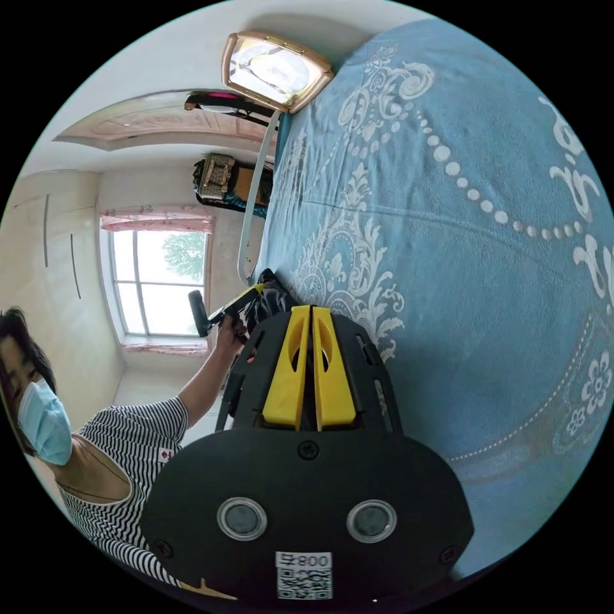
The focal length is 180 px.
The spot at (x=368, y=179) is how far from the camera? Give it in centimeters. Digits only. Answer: 24.0
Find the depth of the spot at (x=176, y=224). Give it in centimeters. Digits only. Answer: 251.2
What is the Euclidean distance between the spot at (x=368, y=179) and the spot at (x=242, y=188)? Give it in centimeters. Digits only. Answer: 259.1
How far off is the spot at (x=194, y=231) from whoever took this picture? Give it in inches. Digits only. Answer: 107.7
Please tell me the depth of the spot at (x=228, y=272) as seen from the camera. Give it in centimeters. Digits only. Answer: 351.9
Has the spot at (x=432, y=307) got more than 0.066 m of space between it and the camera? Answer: Yes.
